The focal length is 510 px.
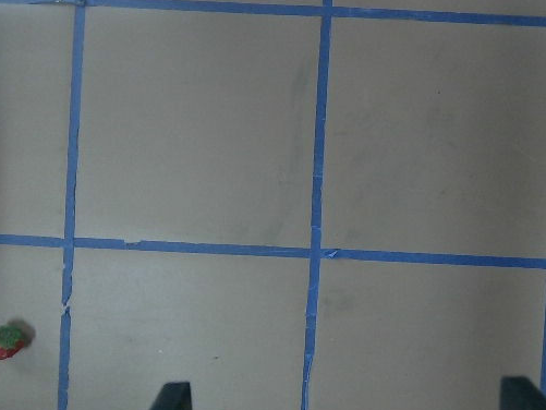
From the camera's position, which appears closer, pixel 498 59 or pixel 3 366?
pixel 498 59

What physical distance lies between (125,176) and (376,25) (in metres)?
0.288

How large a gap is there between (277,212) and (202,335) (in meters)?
0.144

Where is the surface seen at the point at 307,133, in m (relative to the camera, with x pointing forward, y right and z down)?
(0.499, 0.035, -0.071)

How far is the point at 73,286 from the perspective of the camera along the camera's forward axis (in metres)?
0.516

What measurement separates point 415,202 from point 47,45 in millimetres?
395

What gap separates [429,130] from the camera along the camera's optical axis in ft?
1.612

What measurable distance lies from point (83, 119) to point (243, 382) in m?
0.305

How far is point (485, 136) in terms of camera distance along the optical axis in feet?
1.601

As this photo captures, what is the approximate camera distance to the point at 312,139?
0.499 metres

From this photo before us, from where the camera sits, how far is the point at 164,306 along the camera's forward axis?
511mm

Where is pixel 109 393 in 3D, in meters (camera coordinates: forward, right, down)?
(0.516, -0.163, 0.189)

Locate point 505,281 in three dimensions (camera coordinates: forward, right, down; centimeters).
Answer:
(49.0, 23.1, 7.7)

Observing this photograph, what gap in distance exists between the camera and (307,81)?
498mm

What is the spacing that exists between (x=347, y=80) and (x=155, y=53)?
0.190 metres

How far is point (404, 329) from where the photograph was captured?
49.7cm

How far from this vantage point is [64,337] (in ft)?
1.694

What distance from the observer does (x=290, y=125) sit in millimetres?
500

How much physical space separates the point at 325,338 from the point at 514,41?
1.141 feet
